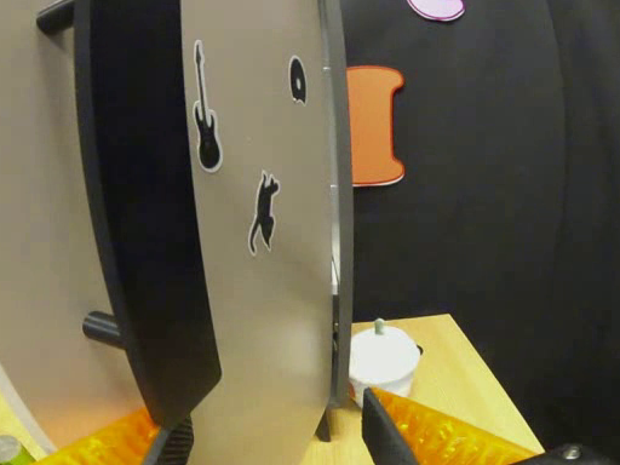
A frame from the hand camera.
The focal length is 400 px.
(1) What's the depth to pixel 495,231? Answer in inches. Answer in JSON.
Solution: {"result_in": 41.2}
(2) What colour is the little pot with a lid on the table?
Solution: White
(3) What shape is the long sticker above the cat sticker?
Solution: It is shaped like an electric guitar.
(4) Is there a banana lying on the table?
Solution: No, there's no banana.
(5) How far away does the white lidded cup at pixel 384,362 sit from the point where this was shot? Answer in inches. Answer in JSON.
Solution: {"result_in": 25.6}
